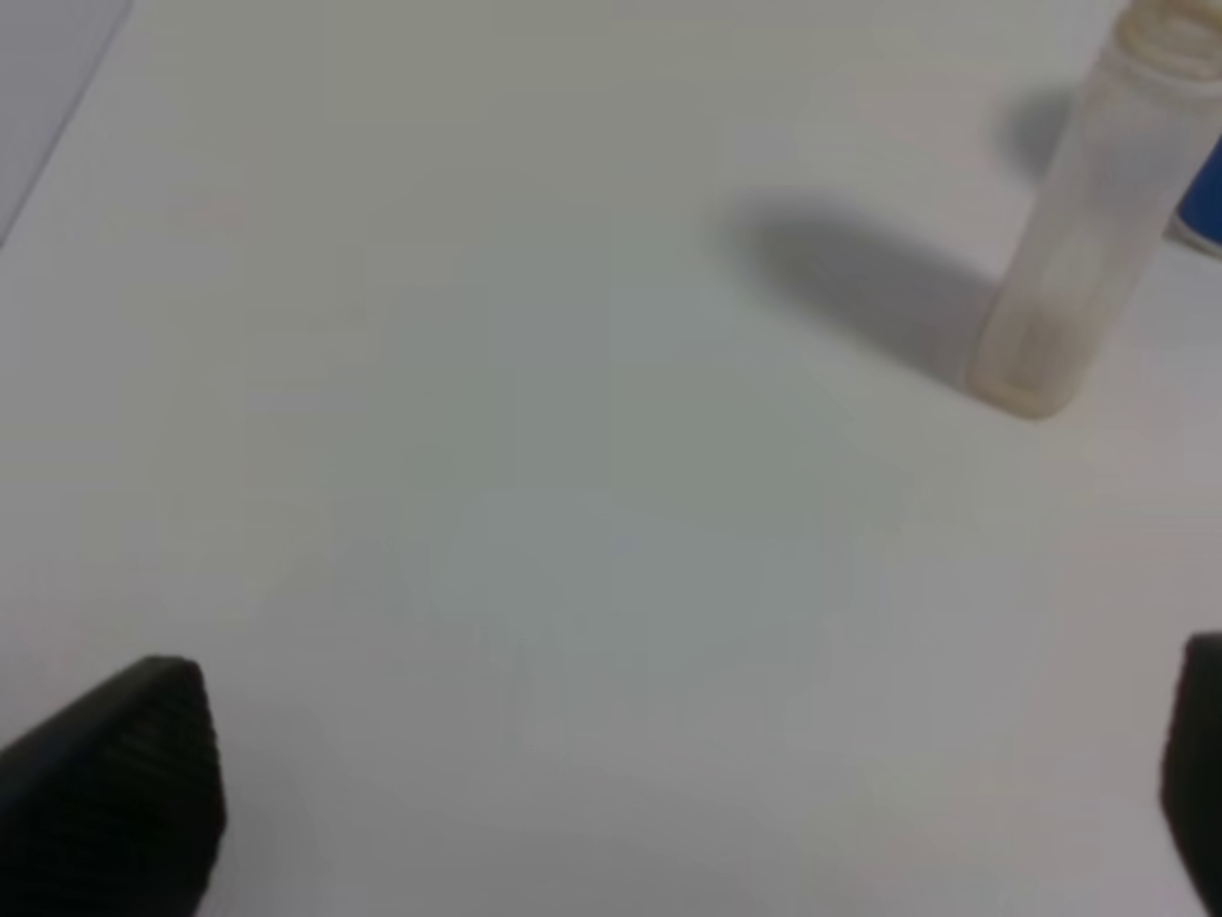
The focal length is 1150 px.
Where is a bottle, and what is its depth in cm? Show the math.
Location: (1089, 232)
Edges: (1046, 169), (1161, 234)
Apparent size = sqrt((1161 - 1046)^2 + (234 - 169)^2) = 132 px
Physical size ≈ 4.1 cm
Depth = focal length * physical size / apparent size = 1150 * 4.1 / 132 = 35.7 cm
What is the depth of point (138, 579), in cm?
37.4
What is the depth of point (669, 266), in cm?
47.9
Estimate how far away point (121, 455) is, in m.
0.404
